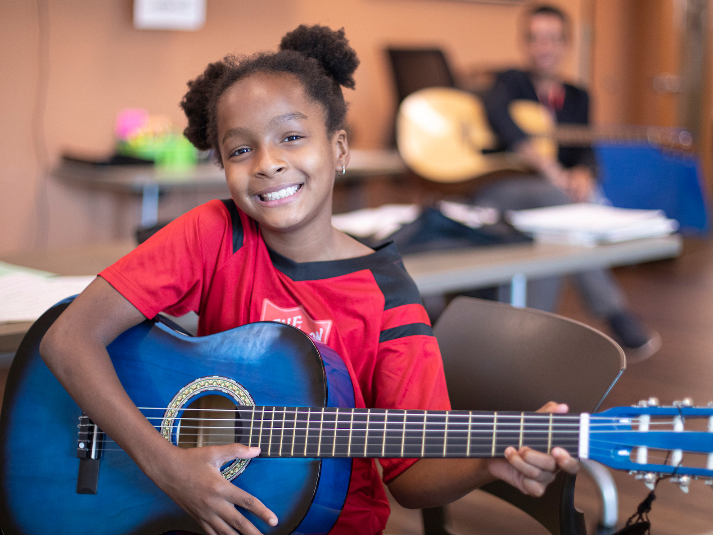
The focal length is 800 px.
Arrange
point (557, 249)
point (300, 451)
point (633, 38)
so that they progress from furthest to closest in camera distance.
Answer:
point (633, 38), point (557, 249), point (300, 451)

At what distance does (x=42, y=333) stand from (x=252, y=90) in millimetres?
482

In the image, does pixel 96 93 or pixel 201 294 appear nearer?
pixel 201 294

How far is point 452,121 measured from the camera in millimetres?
3755

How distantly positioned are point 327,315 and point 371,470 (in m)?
0.24

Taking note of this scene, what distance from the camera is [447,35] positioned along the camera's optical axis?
495 centimetres

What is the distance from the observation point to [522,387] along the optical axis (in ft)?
4.02

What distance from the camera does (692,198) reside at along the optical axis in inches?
106

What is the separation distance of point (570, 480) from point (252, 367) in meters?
0.47

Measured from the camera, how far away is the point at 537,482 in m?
0.89

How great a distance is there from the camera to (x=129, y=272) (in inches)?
44.7

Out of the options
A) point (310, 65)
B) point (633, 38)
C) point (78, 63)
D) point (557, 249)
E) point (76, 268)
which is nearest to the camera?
point (310, 65)

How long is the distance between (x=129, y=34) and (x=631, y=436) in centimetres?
338

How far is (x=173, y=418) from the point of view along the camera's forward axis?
1.14m

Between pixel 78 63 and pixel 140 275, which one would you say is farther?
pixel 78 63

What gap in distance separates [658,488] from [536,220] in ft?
2.92

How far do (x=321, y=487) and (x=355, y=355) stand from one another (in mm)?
214

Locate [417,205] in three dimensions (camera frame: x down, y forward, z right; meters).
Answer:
(-0.33, 4.22, 0.32)

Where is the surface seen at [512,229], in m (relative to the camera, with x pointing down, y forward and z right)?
(-0.10, 2.19, 0.43)

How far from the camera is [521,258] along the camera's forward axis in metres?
1.99

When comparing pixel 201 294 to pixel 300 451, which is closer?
pixel 300 451

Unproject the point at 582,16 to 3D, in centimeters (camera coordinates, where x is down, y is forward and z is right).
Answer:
(-181, 574, 163)

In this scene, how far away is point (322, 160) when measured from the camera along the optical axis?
1.21m
